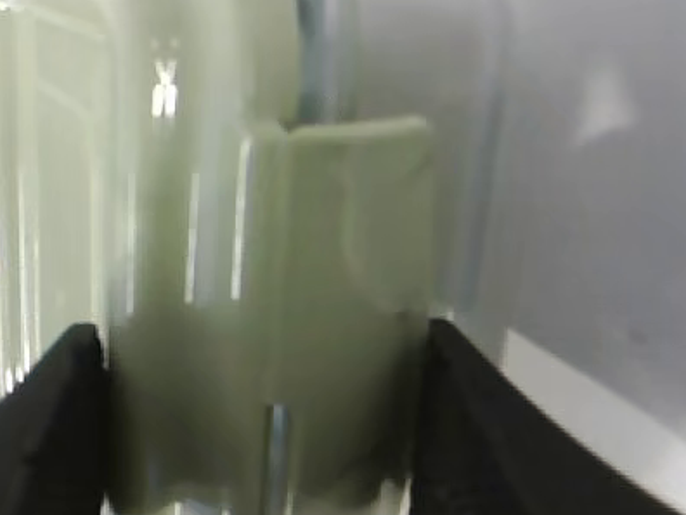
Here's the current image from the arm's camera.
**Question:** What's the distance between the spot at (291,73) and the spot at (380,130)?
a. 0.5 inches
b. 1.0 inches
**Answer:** a.

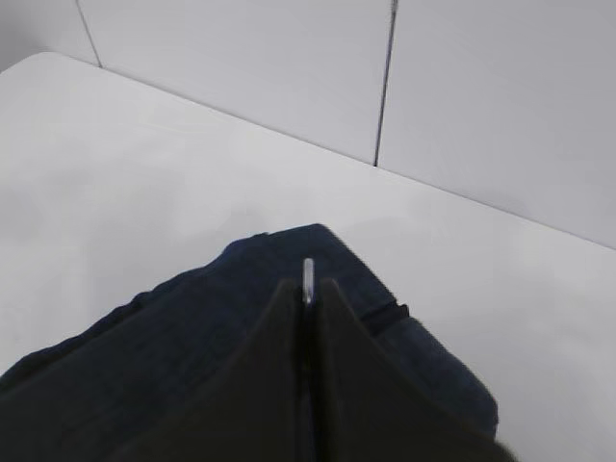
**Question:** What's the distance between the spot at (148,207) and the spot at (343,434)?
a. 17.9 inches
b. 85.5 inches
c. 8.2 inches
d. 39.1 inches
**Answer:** a.

